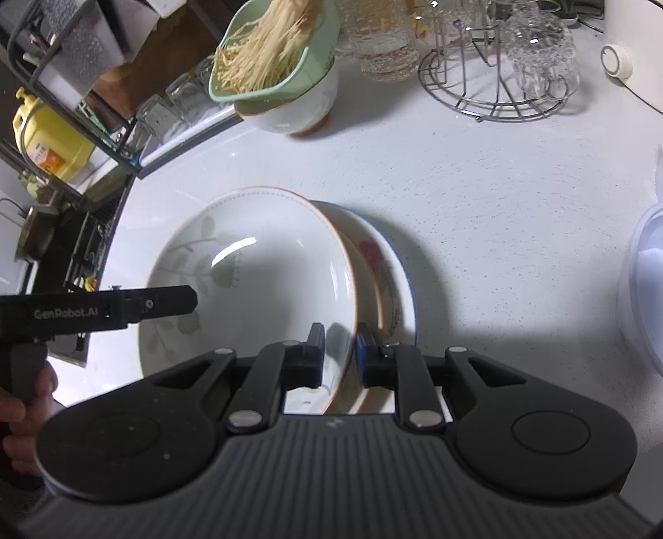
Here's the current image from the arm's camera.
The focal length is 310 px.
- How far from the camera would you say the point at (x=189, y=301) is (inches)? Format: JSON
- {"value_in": 6.1}
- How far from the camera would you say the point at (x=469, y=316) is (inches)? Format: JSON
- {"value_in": 7.2}
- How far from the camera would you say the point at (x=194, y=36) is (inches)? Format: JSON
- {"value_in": 12.8}
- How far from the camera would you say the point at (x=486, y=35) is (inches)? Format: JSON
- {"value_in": 9.5}
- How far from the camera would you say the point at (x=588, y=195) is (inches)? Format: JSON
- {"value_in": 6.9}
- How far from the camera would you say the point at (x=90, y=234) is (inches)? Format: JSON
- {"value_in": 23.1}
